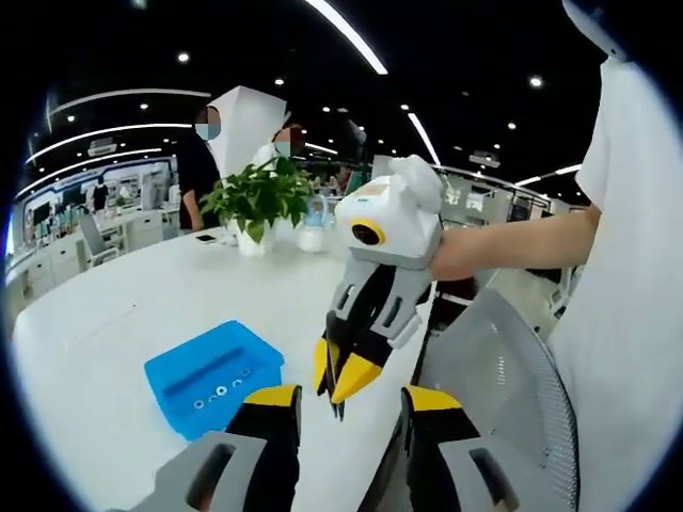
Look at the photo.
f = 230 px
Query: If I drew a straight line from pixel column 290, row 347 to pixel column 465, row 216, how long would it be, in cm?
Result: They're about 574.4 centimetres apart.
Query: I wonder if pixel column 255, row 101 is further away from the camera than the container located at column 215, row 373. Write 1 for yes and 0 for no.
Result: 1
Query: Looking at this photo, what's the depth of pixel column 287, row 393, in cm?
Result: Approximately 9.1 centimetres.
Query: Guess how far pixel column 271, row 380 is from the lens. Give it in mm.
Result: 251 millimetres or so.
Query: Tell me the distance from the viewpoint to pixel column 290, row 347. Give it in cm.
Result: Its depth is about 35.2 centimetres.
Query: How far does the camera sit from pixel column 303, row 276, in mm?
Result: Approximately 614 millimetres.
